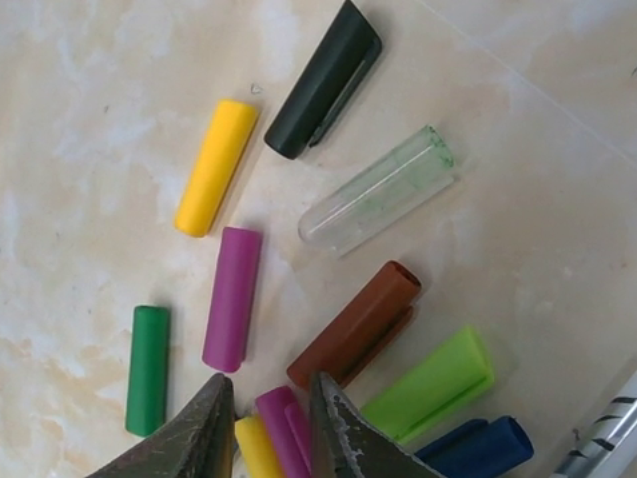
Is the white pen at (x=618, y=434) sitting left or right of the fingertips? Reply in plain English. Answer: For alignment with the white pen at (x=618, y=434), the direction of travel is right.
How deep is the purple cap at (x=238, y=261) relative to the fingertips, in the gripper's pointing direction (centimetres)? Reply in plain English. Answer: Counting only the direction the gripper points, the purple cap at (x=238, y=261) is ahead of the jaw tips by 3.7 centimetres.
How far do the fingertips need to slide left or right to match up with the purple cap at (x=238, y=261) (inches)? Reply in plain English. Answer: With respect to the gripper tips, the lateral displacement of the purple cap at (x=238, y=261) is 0.4 inches to the left.
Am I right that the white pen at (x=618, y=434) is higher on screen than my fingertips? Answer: No.
